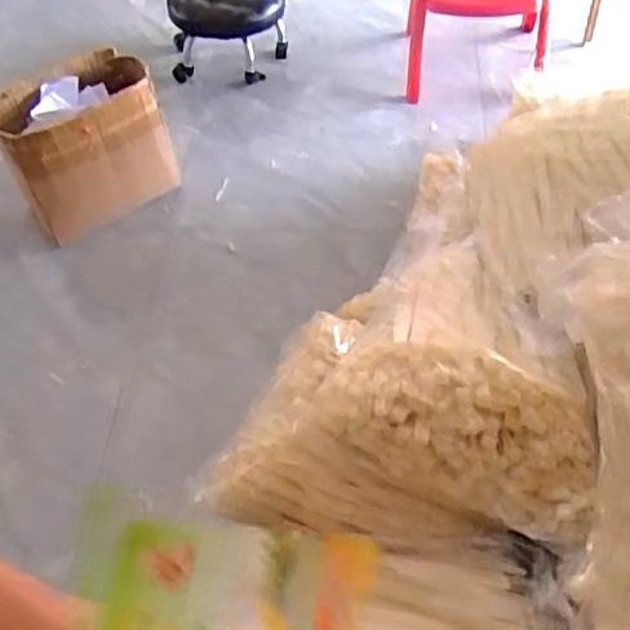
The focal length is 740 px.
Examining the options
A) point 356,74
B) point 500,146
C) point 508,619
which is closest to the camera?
point 508,619

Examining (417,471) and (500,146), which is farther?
(500,146)

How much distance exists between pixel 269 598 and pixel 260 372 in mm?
1075

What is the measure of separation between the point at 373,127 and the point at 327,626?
1.616 meters

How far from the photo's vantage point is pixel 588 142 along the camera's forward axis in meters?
1.050

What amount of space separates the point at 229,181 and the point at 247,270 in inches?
12.06

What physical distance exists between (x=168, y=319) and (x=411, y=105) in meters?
0.839

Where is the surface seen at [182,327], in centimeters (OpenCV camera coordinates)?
(-28.4, 2.6, 158.6)

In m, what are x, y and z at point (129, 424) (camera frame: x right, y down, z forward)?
(-0.361, 0.212, 1.444)

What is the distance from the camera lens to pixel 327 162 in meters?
1.837

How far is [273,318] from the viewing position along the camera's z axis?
1543mm

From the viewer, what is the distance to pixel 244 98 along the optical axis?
2.068 metres

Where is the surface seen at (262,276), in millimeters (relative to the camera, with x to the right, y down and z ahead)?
(-114, -84, 1618)

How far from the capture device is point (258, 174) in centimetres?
184.6

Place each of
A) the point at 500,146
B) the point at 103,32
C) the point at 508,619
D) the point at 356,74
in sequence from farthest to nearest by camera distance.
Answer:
the point at 103,32 > the point at 356,74 > the point at 500,146 > the point at 508,619

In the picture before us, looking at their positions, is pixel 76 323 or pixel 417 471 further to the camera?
pixel 76 323

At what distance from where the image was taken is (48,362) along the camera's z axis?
1533 millimetres

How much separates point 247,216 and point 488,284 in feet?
2.843

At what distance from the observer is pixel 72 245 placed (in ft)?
5.621

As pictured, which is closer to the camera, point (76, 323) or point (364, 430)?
point (364, 430)

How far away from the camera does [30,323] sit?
1602 mm

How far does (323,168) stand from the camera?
1823 millimetres

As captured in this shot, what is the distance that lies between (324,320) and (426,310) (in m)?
0.148
